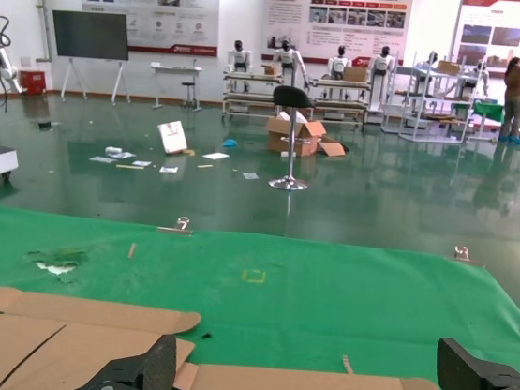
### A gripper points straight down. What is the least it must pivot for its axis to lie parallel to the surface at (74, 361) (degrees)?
71

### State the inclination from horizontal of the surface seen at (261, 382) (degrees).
1

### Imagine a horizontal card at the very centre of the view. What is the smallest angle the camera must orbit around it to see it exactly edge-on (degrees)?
20

